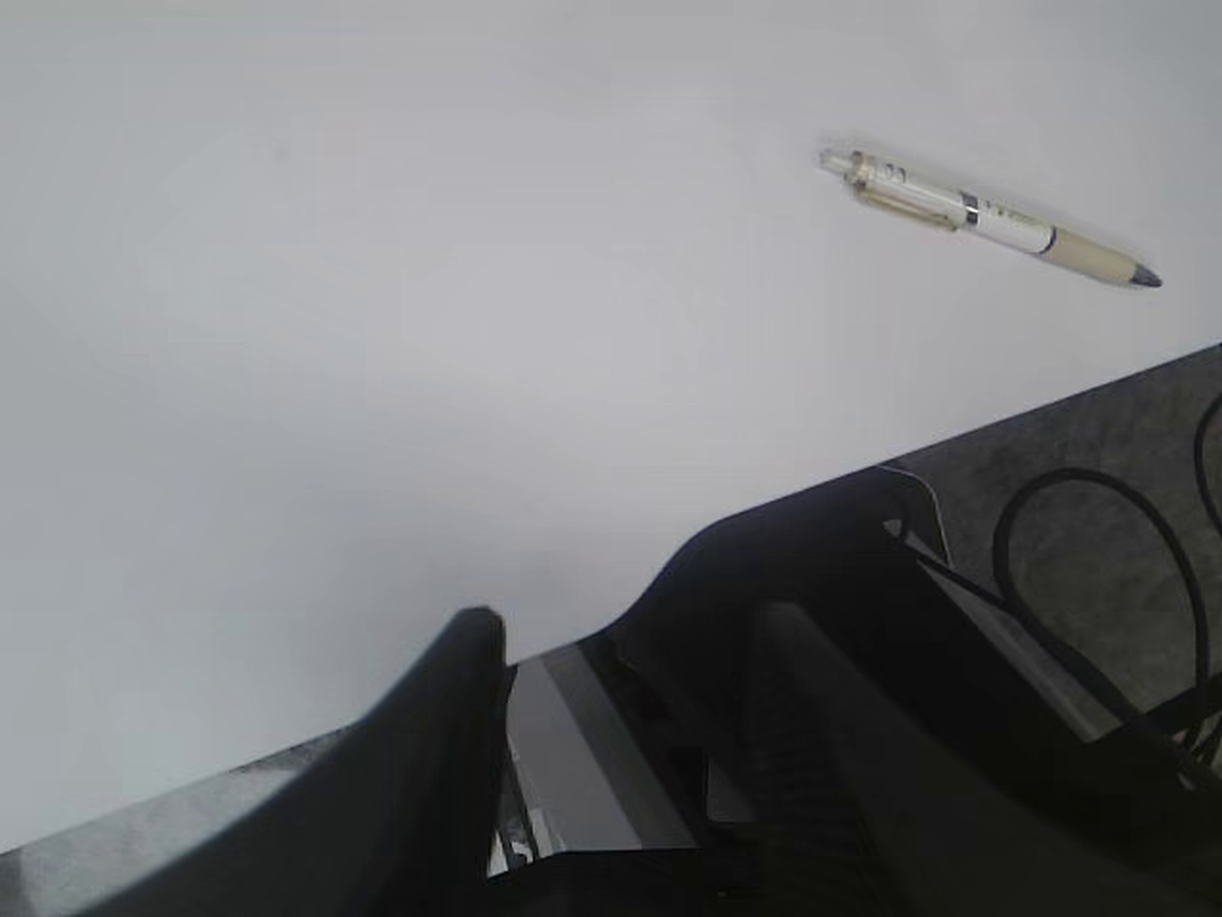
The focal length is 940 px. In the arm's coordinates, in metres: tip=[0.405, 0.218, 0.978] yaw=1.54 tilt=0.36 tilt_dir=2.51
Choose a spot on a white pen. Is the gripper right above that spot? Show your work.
White pen: pixel (984, 218)
Spot straight below the gripper: (496, 476)
Offset right in the picture: about 0.181 m
Offset up in the picture: about 0.094 m
Picture right, in the arm's axes = (cos(yaw), sin(yaw)) = (cos(1.54), sin(1.54)) = (0.031, 1.000)
Picture up, in the arm's axes = (-sin(yaw), cos(yaw)) = (-1.000, 0.031)
Move = offset right * picture right + offset up * picture up = 0.181 * (0.031, 1.000) + 0.094 * (-1.000, 0.031) = (-0.088, 0.184) m
New position = tip + move = (0.405, 0.218) + (-0.088, 0.184) = (0.317, 0.402) m
Distance to move = sqrt((-0.088)^2 + 0.184^2) = 0.204 m
Lined up (within 0.02 m)? 0.204 >= 0.02, so no
